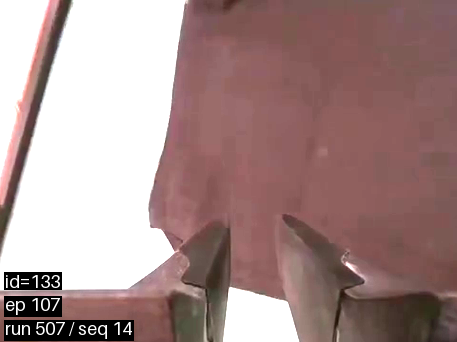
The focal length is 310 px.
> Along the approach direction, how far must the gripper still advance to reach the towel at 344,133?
9.8 cm
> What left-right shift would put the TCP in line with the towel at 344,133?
right 6.7 cm
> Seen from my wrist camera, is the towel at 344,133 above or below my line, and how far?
up 1.2 cm
